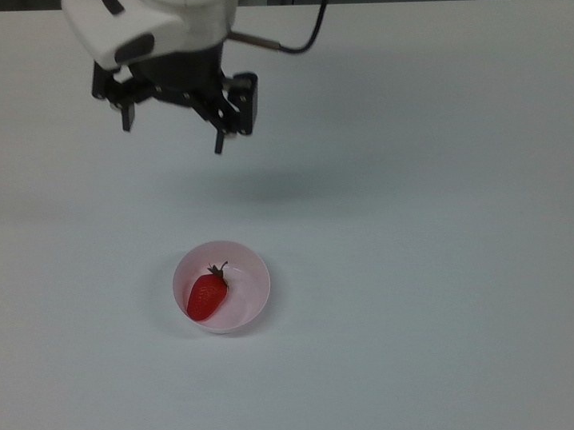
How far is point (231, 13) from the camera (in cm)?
54.5
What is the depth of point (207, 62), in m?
0.578
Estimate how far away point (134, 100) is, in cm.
64.9
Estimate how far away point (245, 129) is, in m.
0.665
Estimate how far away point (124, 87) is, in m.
0.669
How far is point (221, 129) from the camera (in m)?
0.671
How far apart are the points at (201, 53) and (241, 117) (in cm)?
9.6
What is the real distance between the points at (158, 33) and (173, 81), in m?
0.071
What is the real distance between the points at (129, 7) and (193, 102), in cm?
13.4
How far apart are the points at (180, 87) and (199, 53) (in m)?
0.041
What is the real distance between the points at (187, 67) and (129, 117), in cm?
13.7
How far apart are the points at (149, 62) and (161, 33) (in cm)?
6.1
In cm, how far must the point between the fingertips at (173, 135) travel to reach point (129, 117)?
4.9
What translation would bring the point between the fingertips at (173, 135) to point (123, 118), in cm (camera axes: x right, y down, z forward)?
-4.4, -1.1, -2.8
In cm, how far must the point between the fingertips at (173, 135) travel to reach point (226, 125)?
7.3
